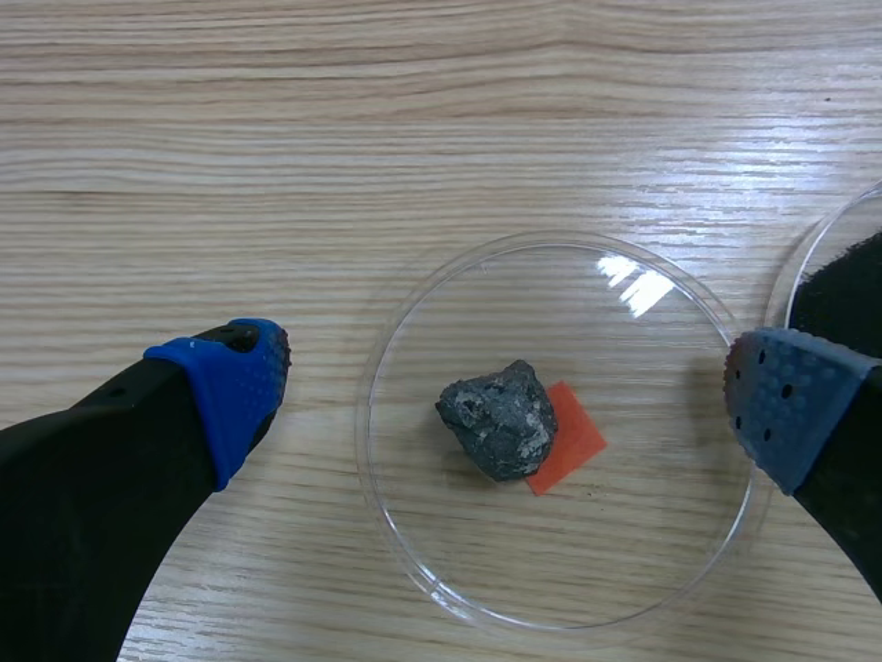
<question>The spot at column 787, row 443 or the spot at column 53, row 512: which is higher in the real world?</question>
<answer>The spot at column 53, row 512.</answer>
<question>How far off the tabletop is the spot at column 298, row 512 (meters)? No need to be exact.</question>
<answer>~0.00 m.</answer>
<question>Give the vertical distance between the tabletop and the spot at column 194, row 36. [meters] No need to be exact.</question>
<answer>~0.00 m.</answer>
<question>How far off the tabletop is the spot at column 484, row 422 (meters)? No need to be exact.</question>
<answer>~0.02 m.</answer>
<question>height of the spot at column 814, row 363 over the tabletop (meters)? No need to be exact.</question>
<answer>~0.04 m.</answer>
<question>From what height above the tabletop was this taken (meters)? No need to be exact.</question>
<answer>~0.13 m.</answer>
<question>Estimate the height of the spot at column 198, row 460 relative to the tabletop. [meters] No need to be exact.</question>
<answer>~0.05 m.</answer>
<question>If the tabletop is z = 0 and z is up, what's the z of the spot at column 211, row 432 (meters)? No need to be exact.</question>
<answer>~0.05 m.</answer>
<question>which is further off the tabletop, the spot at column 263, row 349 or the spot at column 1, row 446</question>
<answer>The spot at column 1, row 446.</answer>
